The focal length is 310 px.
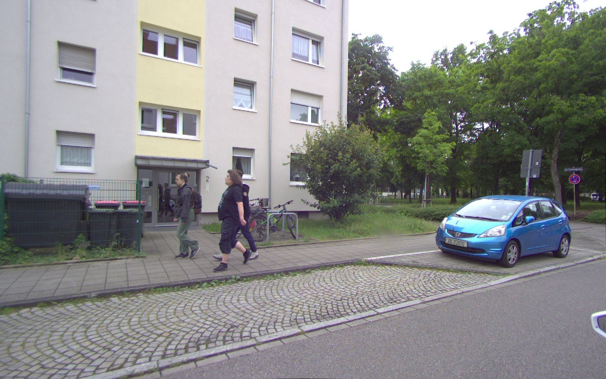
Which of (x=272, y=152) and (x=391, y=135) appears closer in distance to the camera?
(x=272, y=152)

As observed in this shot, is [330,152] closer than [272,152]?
Yes

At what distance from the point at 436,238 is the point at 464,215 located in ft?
2.80

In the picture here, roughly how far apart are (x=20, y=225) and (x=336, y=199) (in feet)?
26.5

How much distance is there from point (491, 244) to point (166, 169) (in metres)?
10.7

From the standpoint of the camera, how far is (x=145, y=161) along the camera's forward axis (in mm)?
10193

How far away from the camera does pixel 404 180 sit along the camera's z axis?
43.8 meters

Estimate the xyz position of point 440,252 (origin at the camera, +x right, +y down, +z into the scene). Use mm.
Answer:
(3352, 1458, 7724)

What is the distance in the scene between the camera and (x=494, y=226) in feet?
22.8

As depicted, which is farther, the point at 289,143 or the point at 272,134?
the point at 272,134

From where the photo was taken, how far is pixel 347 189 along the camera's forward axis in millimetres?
12159

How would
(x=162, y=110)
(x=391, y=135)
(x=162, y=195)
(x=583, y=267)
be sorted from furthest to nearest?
(x=391, y=135)
(x=162, y=195)
(x=162, y=110)
(x=583, y=267)

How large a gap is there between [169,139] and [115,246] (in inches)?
227

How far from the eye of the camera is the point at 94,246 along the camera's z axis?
6316 millimetres

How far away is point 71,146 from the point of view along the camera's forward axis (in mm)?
10211

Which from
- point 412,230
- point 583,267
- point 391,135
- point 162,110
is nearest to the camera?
point 583,267

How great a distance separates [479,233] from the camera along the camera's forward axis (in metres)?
6.80

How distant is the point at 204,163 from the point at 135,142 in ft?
8.14

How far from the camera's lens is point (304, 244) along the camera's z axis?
27.2 ft

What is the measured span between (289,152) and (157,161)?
18.9ft

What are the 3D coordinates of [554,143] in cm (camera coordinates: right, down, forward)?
(1748, -324, 2185)

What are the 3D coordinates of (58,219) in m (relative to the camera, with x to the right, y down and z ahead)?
(-4.82, 0.52, 6.07)

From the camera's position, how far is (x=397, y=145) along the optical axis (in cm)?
3724
